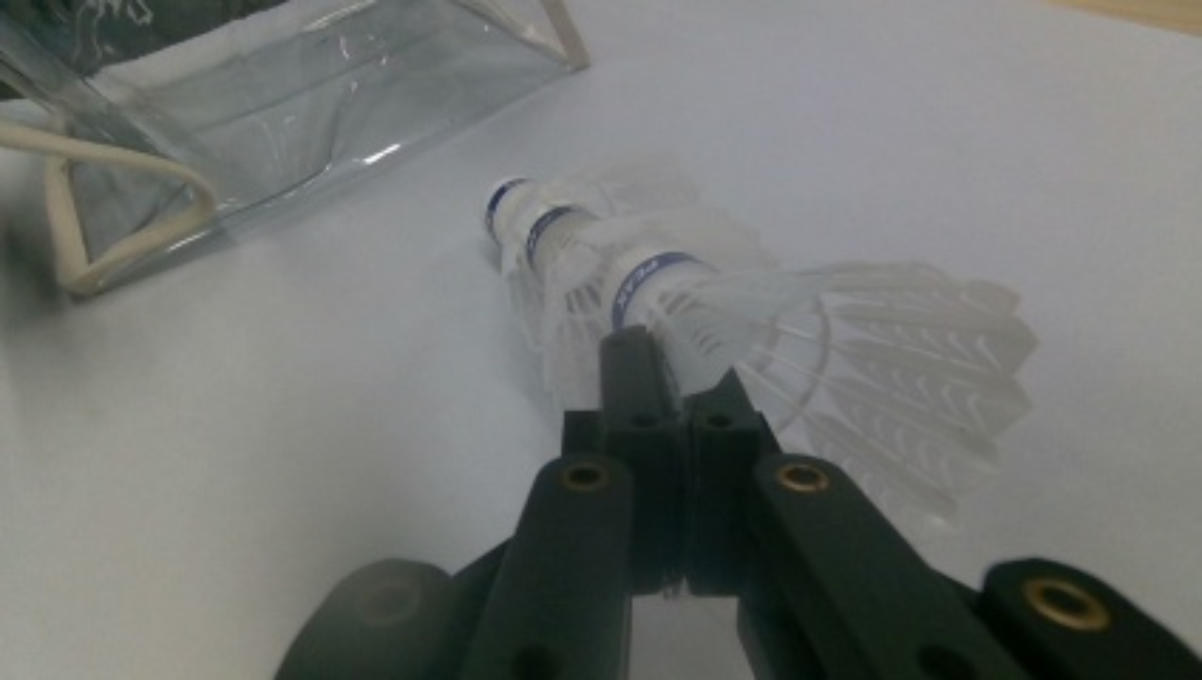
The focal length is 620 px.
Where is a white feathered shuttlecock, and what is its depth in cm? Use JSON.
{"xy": [874, 349], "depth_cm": 12.8}
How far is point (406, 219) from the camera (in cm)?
24.6
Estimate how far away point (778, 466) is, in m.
0.074
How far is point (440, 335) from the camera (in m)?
0.200
